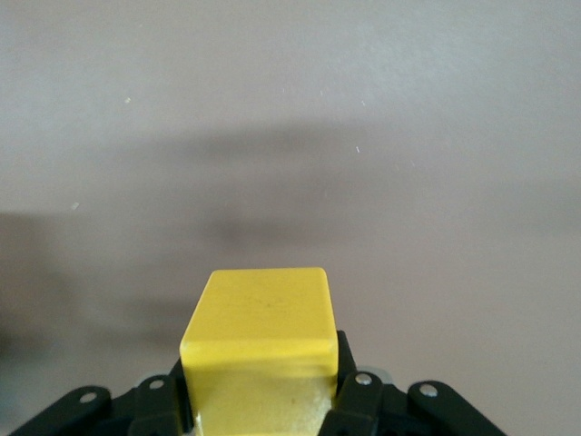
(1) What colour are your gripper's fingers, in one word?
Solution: Black
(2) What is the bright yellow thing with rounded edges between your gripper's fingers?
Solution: A block
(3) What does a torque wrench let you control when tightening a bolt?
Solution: How much torque is applied
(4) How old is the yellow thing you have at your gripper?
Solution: I can't tell its age from a photo.
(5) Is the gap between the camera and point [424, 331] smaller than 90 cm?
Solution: yes
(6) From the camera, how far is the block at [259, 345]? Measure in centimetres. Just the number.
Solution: 11.2
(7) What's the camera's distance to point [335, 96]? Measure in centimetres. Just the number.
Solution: 34.8
